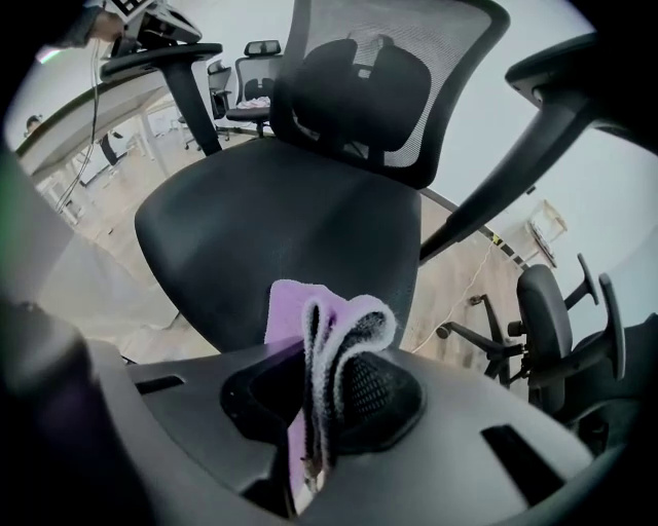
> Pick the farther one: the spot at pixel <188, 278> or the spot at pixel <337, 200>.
The spot at pixel <337, 200>.
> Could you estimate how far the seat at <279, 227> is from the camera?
~19.5 cm.
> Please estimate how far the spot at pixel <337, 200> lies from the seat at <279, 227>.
~10.6 cm.
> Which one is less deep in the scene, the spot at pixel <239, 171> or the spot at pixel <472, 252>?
The spot at pixel <239, 171>.
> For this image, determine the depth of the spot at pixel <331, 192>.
~25.4 cm.
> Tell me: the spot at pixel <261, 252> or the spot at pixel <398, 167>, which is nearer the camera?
The spot at pixel <261, 252>.
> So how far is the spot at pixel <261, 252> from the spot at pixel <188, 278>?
~9.4 cm.
